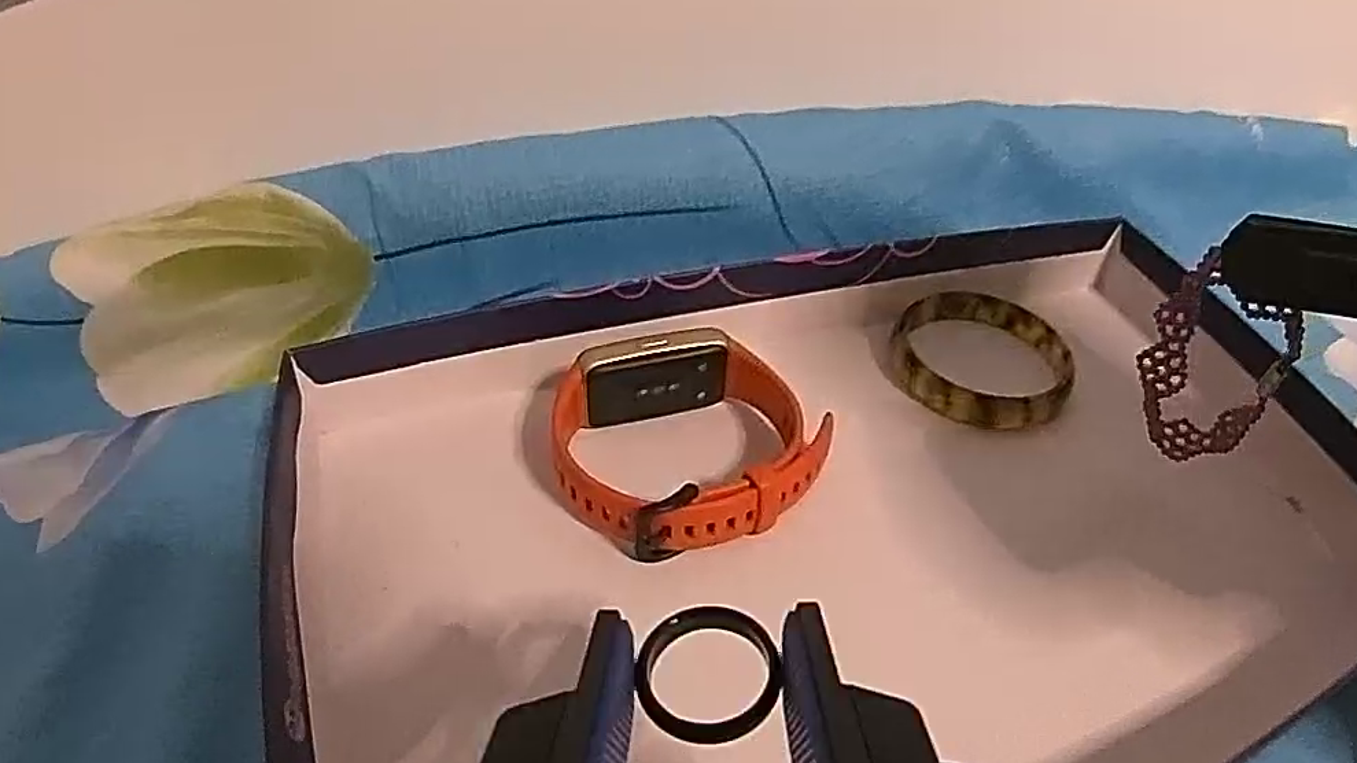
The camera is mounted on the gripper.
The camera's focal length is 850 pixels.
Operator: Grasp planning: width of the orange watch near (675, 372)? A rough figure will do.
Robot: 7 cm
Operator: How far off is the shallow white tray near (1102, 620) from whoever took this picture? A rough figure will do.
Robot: 19 cm
